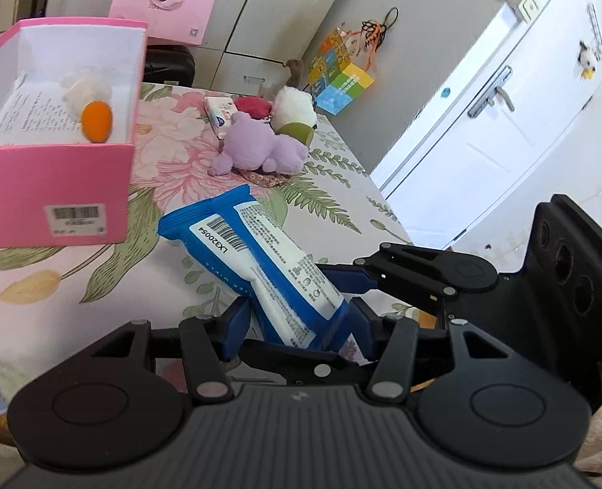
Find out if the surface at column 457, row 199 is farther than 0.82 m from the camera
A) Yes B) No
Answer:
A)
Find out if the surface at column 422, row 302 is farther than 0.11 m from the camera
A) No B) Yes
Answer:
B)
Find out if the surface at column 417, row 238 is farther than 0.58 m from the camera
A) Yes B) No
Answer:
A)
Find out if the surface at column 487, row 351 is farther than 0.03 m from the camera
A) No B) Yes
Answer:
B)
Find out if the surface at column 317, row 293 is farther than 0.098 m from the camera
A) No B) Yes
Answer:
B)
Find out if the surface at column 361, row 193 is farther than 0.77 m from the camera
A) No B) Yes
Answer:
A)
